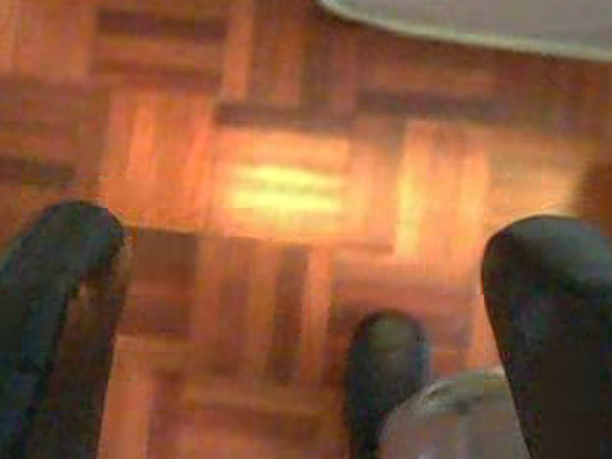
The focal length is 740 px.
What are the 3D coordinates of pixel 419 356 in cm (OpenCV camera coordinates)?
(9.2, 10.6, 61.7)

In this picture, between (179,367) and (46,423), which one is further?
(179,367)

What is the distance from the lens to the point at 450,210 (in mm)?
647

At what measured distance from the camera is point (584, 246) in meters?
0.09

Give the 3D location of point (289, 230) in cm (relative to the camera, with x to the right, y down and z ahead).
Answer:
(-1.6, 0.1, 64.7)

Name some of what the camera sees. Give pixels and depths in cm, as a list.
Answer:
- wooden floor (271,190): 64.8 cm

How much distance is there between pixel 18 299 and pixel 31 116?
2.071 ft

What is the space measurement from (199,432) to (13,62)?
0.38 m

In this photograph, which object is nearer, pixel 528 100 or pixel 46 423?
pixel 46 423

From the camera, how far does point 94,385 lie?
0.08 metres

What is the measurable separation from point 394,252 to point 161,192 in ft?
0.70

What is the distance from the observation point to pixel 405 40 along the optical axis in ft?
2.14

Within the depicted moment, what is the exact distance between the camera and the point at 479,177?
0.65 metres

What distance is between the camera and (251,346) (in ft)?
2.11

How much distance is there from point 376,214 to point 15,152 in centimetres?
33.1

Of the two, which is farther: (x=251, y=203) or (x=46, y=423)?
(x=251, y=203)

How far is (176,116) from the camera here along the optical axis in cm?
65.3

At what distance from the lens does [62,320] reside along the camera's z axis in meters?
0.07
